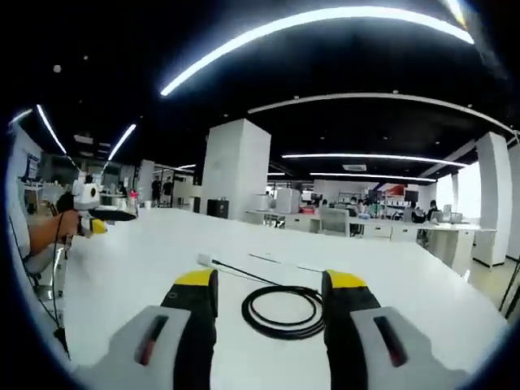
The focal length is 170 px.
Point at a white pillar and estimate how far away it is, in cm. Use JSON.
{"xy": [239, 145], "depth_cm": 327.4}
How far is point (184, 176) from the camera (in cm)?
642.1
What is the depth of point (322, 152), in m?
4.939
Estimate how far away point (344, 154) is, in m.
4.668
